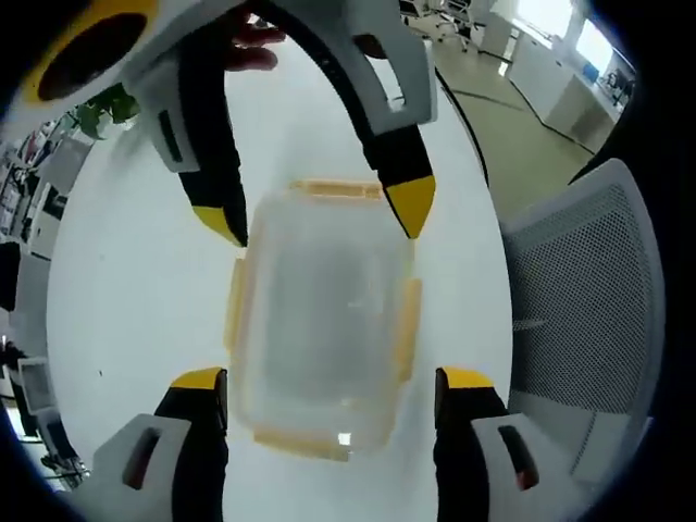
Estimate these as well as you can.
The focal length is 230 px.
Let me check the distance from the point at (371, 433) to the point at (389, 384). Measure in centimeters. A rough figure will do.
~5 centimeters

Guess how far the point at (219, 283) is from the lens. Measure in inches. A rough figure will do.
~8 inches

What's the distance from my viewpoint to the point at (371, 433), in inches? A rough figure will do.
~7 inches

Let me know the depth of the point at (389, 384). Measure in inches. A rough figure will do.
~7 inches

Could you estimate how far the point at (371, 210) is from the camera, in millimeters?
~223 millimeters

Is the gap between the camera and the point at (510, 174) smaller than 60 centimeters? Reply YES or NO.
NO

